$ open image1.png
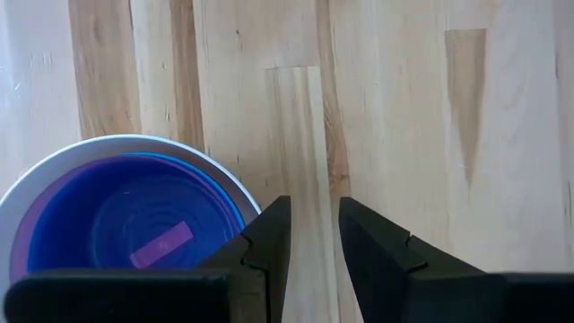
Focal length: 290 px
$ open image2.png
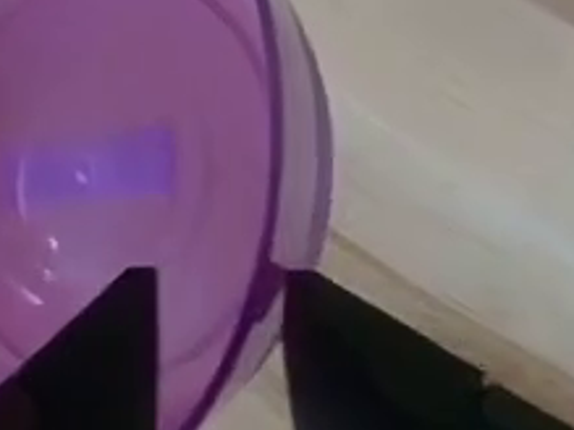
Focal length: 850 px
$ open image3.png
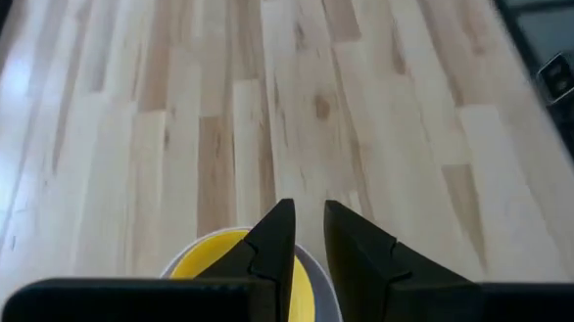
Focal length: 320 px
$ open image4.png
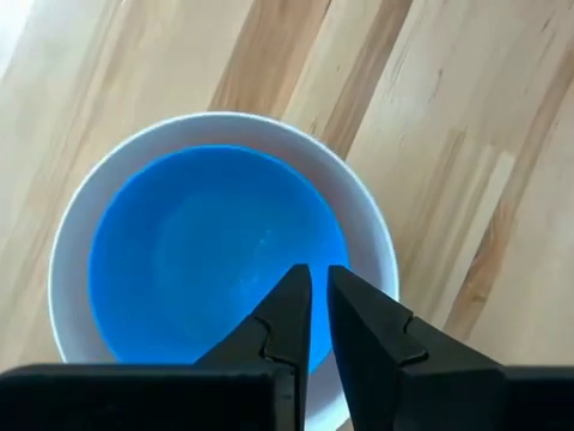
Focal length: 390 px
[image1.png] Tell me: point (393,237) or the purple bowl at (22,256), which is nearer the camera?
point (393,237)
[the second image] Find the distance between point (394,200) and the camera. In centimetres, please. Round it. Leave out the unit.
25
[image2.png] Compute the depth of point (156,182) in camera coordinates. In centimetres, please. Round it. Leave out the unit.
15
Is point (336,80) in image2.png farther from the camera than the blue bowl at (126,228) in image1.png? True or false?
true
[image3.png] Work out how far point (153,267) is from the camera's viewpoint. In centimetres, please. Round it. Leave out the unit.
33
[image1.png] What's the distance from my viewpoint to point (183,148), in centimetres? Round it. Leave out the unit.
15
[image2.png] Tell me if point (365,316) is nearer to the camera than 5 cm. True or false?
false
